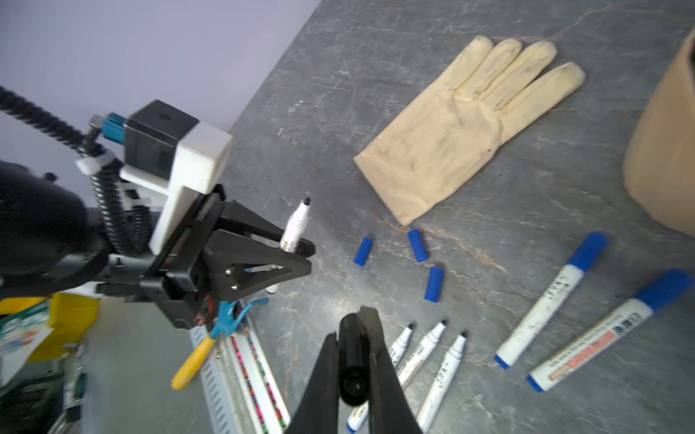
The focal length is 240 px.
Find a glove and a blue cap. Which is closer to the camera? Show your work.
Glove: at (483, 101), depth ≈ 29.3 cm
Blue cap: at (585, 256), depth ≈ 20.9 cm
Comparison: 20.9 < 29.3
Closer: blue cap
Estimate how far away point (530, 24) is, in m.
0.301
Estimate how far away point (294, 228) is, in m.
0.183
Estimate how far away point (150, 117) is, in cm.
13.2
